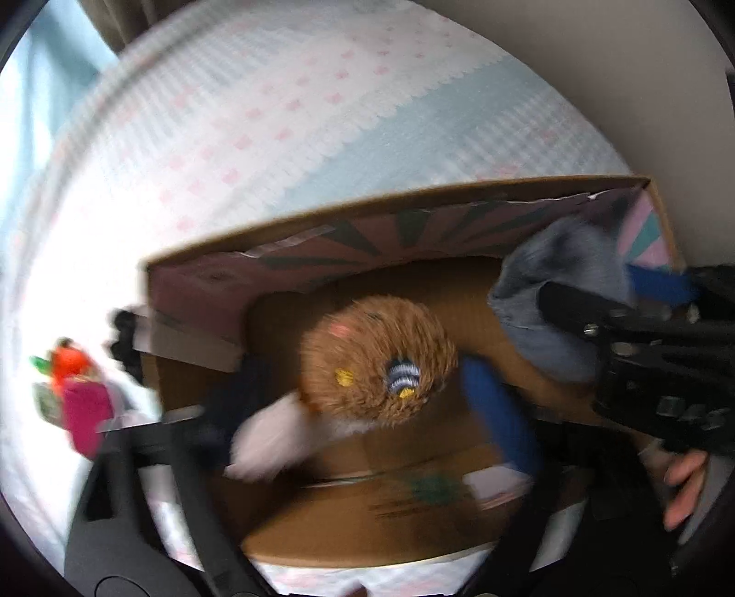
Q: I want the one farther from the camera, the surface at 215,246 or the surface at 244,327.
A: The surface at 244,327 sits farther back.
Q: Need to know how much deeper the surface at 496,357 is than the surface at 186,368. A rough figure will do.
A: By about 5 centimetres.
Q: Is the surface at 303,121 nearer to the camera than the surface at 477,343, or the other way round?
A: The surface at 477,343 is the nearer one.
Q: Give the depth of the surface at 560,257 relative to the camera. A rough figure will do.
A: 12 centimetres, roughly.
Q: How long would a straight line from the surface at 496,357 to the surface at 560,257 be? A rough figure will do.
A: It's about 9 centimetres.
